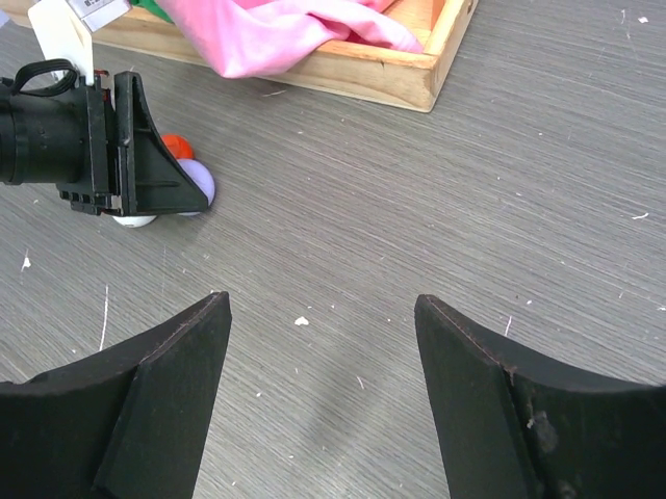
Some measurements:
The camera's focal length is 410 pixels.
The camera is separated from the spot at pixel (575, 98) by 14 inches.
The picture puts the spot at pixel (642, 273) at a depth of 12 inches.
Between the spot at pixel (583, 270) and the spot at pixel (364, 175), the nearer to the camera turns out to be the spot at pixel (583, 270).
In the comparison between the spot at pixel (60, 467) and the lilac case at pixel (203, 182), the closer to the camera is the spot at pixel (60, 467).
The spot at pixel (465, 63) sits 15 inches from the camera.
The vector from the spot at pixel (465, 63) to the lilac case at pixel (203, 182) has a length of 11 inches.
